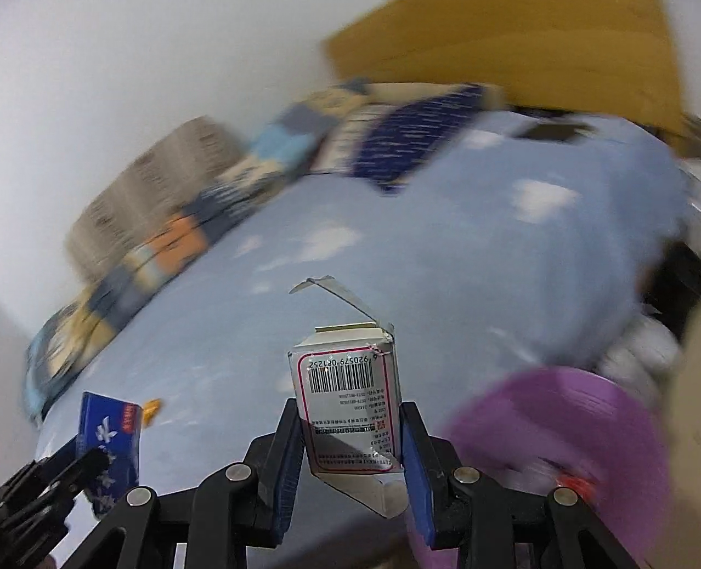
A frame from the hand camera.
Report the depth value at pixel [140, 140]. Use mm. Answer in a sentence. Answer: The distance between the lens and pixel [140, 140] is 1077 mm.
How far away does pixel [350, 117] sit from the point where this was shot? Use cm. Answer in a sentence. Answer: Pixel [350, 117] appears at a camera distance of 94.9 cm.
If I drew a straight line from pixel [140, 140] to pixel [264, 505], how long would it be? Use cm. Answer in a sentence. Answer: The estimated distance from pixel [264, 505] to pixel [140, 140] is 145.9 cm.
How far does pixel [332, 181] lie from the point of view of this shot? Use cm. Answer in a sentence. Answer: Pixel [332, 181] appears at a camera distance of 88.4 cm.
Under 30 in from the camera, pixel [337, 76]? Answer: No
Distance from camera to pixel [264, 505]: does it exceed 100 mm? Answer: No
